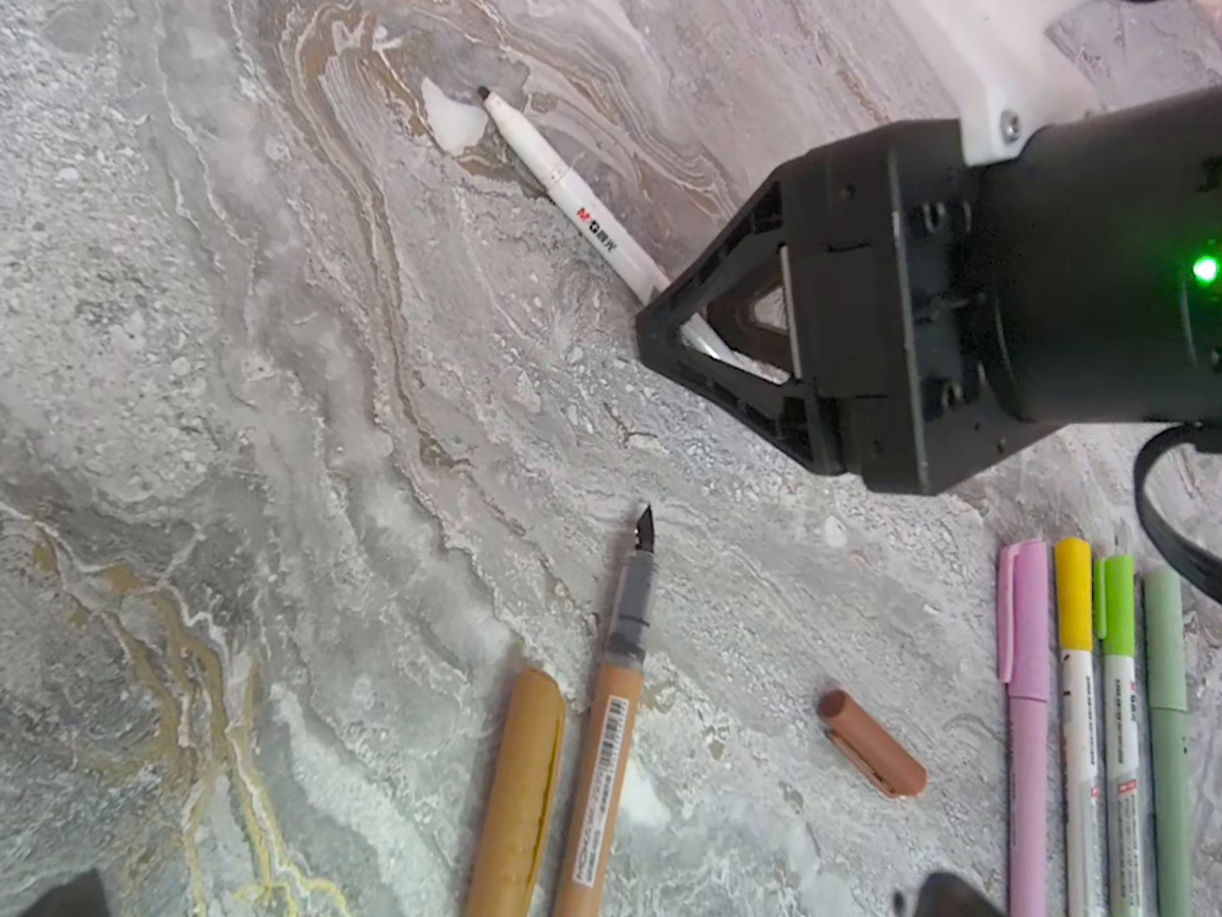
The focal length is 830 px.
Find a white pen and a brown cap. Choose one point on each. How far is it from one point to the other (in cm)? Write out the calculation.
White pen: pixel (521, 134), depth: about 23.8 cm
Brown cap: pixel (889, 766), depth: about 26.3 cm
Offset across the image: about 21.4 cm
Depth offset = 26.3 - 23.8 = 2.5 cm
Total distance = sqrt(offset across the image^2 + depth offset^2) = sqrt(21.4^2 + 2.5^2) = 21.5 cm
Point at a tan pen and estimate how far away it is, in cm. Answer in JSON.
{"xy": [628, 634], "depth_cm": 22.3}
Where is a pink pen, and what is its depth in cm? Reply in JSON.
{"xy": [1020, 558], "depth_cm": 32.3}
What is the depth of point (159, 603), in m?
0.176
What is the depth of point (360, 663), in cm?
19.5
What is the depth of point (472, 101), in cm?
24.0
